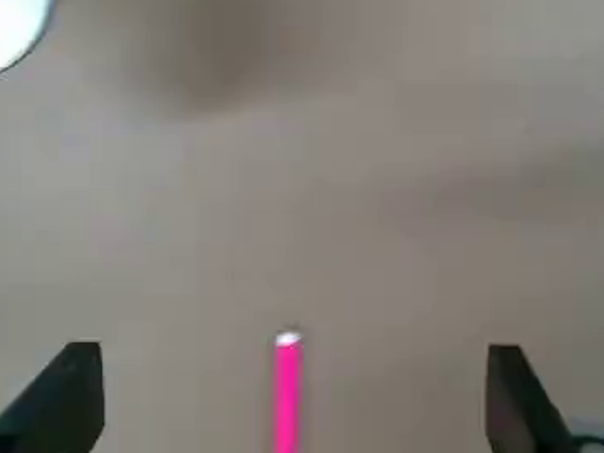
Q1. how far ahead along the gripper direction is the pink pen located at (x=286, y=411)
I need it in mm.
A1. 320 millimetres.

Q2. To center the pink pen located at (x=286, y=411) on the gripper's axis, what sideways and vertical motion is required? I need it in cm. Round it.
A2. Left by 3 centimetres; down by 20 centimetres.

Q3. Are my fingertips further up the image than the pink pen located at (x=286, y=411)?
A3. Yes.

